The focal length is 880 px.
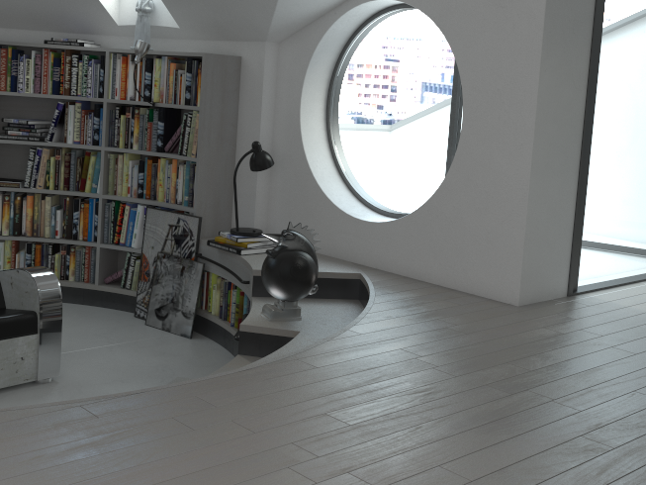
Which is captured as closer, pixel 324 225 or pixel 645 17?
pixel 324 225

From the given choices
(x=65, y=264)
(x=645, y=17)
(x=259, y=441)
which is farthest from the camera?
(x=645, y=17)

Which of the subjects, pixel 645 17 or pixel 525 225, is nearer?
pixel 525 225

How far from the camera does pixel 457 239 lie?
17.5 ft

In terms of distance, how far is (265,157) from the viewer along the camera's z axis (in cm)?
611

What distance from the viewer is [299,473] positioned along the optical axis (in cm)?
269

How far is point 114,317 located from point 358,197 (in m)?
2.13

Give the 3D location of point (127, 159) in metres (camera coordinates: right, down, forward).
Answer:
(-1.54, -0.65, 6.88)

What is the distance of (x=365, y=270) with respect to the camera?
5.76 metres

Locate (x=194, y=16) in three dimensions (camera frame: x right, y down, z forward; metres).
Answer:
(-0.96, -1.69, 6.46)

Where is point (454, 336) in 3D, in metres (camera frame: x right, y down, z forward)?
(0.64, 0.45, 4.33)

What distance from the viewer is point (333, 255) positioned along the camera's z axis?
20.1 feet

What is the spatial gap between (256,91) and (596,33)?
248 cm

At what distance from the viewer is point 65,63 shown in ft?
22.4

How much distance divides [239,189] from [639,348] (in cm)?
330

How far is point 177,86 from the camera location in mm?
6540

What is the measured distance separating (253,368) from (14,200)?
4124 mm

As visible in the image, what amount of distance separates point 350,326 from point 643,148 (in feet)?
82.5

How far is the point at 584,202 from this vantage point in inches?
214

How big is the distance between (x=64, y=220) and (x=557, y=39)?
13.6 ft

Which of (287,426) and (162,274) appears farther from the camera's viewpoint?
(162,274)

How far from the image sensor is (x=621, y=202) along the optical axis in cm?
2757

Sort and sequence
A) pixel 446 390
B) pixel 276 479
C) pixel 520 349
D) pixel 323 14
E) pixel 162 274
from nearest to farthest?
1. pixel 276 479
2. pixel 446 390
3. pixel 520 349
4. pixel 323 14
5. pixel 162 274
